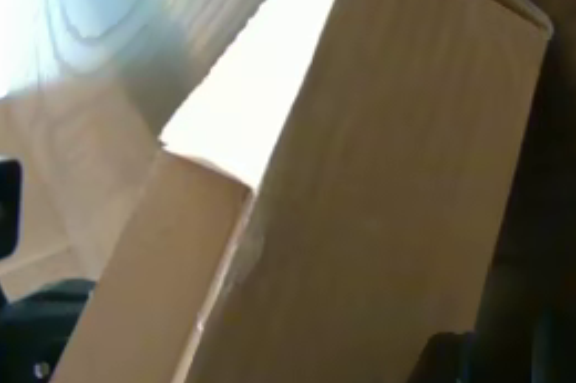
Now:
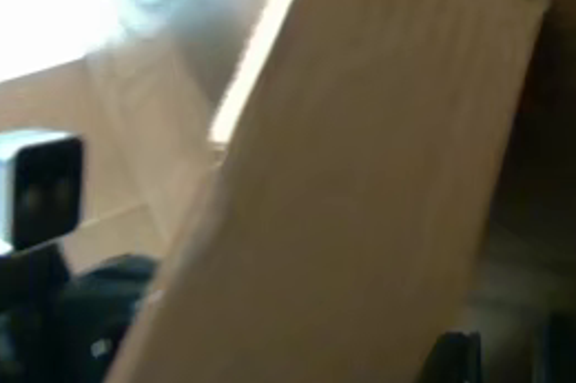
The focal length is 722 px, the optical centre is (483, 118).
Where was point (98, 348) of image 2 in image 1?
[40, 370]
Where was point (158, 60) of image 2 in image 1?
[96, 95]
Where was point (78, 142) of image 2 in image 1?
[16, 165]
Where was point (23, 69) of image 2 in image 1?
out of view
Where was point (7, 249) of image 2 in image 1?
out of view
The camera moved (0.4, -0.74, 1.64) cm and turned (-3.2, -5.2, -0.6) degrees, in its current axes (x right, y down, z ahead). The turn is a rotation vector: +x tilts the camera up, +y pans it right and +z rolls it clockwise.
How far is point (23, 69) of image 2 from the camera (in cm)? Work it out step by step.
In image 1: out of view, so can't triangulate
Estimated depth: about 93.1 cm
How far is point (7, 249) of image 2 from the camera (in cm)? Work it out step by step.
In image 1: out of view, so can't triangulate
Estimated depth: about 26.7 cm
